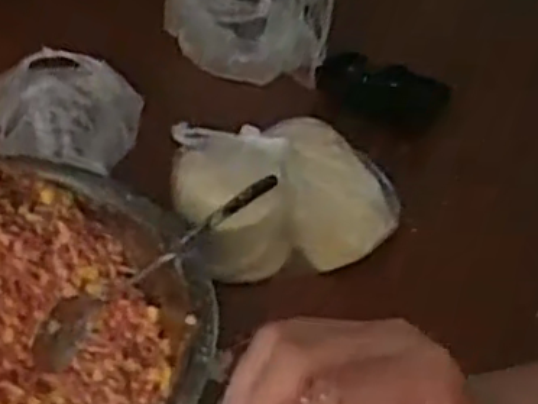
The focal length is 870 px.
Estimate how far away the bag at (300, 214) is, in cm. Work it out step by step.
Edge pixels: (171, 199), (398, 199)
Physical size ≈ 15.4 cm
Size in pixels = 398 - 171 = 227 px
Depth = focal length · physical size / size in pixels = 870 · 15.4 / 227 = 59.0 cm
